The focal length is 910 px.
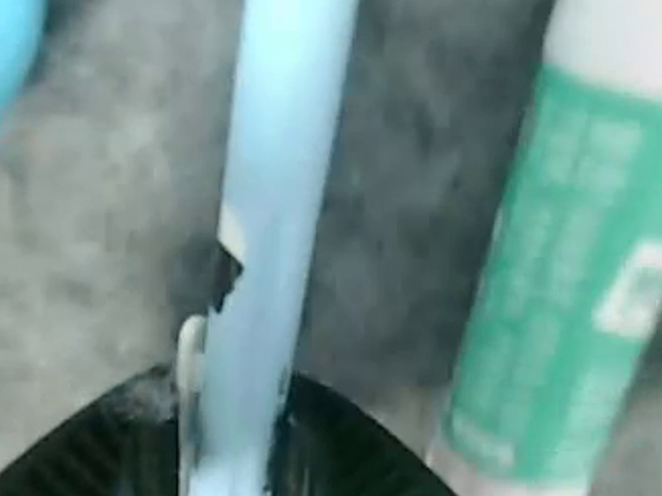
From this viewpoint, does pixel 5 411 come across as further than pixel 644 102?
Yes

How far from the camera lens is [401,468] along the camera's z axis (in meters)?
0.107

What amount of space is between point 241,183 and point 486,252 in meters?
0.034

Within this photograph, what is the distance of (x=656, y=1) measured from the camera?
0.284 feet

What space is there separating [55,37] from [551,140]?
0.056m

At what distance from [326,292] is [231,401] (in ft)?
0.064

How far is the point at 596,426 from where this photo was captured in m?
0.105

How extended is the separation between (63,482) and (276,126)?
0.151ft

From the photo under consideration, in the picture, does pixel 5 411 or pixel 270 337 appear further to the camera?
pixel 5 411

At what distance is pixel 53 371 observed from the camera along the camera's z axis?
12.1 cm

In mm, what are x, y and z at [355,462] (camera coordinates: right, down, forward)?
(3, 25, 107)

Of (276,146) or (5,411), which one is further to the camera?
(5,411)

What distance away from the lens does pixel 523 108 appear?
0.106 m

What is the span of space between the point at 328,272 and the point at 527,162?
0.100 feet

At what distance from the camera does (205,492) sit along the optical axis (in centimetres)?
11.4

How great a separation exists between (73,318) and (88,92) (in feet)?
0.101

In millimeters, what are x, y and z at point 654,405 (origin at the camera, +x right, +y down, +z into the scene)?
(43, 21, 123)

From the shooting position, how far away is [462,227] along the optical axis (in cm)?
11.3

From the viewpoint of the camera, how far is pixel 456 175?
0.360 feet

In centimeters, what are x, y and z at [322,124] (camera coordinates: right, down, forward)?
(-0.1, -1.3, 9.6)

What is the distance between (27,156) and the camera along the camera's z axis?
10.8cm
